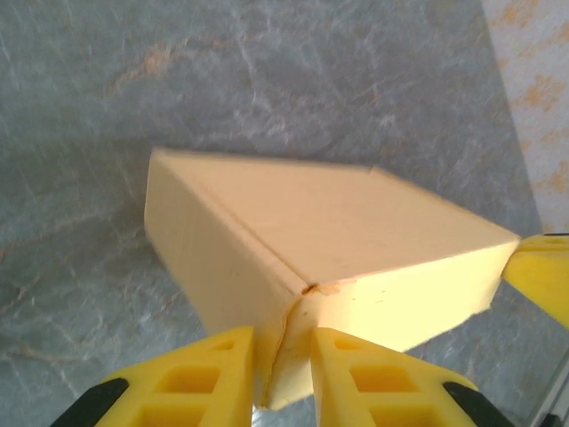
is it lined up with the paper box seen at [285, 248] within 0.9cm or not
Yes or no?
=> No
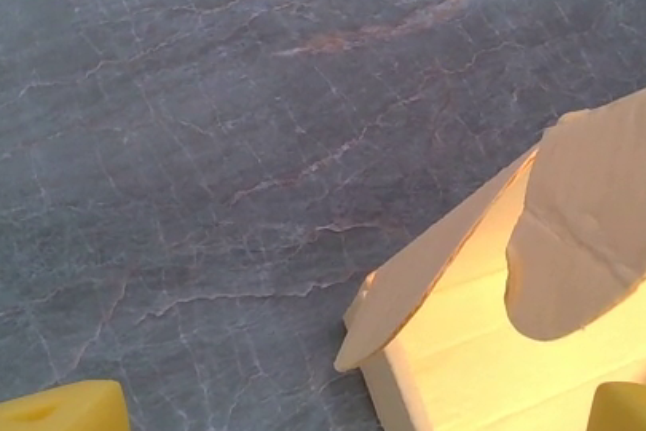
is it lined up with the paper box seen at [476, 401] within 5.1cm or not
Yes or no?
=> No
